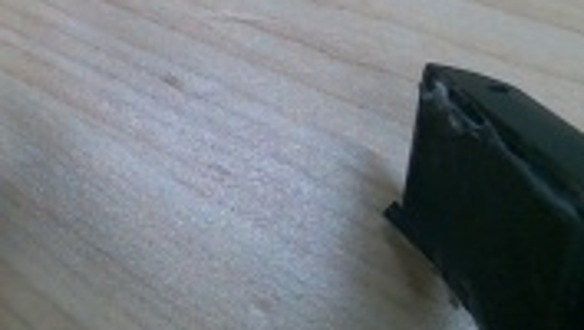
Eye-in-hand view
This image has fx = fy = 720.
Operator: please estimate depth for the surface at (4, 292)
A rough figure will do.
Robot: 10 cm.
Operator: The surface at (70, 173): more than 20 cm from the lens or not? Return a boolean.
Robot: False
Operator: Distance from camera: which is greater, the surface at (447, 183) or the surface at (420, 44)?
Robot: The surface at (420, 44).
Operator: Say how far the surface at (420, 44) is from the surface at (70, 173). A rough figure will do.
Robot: 6 cm.
